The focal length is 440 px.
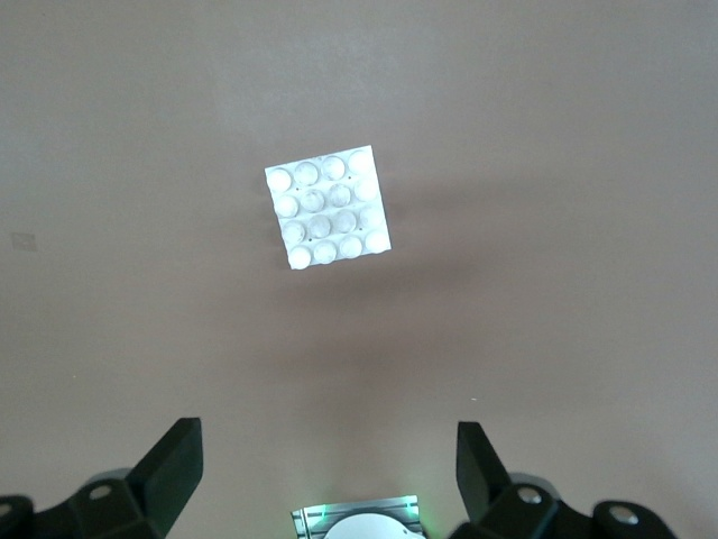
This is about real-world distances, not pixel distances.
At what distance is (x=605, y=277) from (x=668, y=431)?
10.85 inches

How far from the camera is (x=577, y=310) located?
57.3 centimetres

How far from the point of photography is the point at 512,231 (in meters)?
0.540

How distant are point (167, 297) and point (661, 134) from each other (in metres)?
0.637

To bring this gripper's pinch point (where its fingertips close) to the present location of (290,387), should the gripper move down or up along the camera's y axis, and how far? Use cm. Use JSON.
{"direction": "down", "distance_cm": 10.3}

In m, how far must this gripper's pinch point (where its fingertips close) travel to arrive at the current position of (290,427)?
0.499

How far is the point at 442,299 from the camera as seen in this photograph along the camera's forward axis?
56.7 cm

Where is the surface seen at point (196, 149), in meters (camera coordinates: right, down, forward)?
(-0.193, -0.142, 0.507)

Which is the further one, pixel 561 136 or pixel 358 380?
pixel 358 380

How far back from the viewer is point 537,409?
2.032 ft

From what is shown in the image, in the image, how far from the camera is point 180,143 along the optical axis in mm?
505

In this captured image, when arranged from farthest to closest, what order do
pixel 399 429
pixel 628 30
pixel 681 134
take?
pixel 399 429 → pixel 681 134 → pixel 628 30

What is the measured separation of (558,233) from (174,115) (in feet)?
1.577

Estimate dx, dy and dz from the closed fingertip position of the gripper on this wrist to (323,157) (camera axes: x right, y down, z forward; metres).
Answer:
(-0.034, -0.192, 0.342)

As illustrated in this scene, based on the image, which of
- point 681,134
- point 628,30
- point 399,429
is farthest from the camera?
point 399,429

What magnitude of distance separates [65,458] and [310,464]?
1.197ft

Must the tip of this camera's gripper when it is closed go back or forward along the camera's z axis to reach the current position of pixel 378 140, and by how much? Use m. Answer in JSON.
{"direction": "forward", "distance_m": 0.343}

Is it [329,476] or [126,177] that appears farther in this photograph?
[329,476]

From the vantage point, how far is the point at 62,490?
25.95 inches

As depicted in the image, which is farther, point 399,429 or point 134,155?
point 399,429

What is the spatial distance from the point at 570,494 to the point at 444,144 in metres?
0.569

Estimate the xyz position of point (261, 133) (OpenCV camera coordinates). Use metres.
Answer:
(-0.116, -0.160, 0.503)

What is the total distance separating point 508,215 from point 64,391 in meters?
0.649

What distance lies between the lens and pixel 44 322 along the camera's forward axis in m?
0.572

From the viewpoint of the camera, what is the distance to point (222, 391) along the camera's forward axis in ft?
1.989

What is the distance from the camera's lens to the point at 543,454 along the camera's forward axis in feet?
2.113

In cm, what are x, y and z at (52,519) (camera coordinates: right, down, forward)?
(-7.5, 6.0, 10.4)
